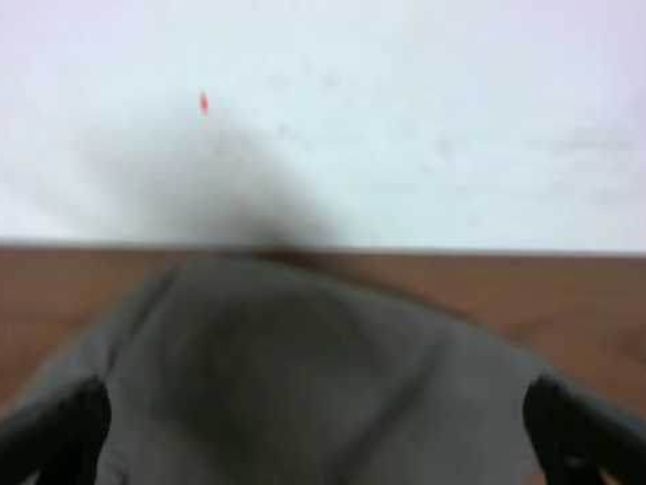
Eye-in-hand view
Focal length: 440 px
further back: the point at x=429, y=68 or the point at x=302, y=220: the point at x=302, y=220
the point at x=613, y=175 camera depth: 360 mm
front-most of the point at x=3, y=138, the point at x=549, y=210: the point at x=3, y=138
distance from camera to the point at x=217, y=134: 327 mm
distance camera to the point at x=355, y=371: 312 mm
the point at x=549, y=210 to the point at x=302, y=220 dist: 224 mm
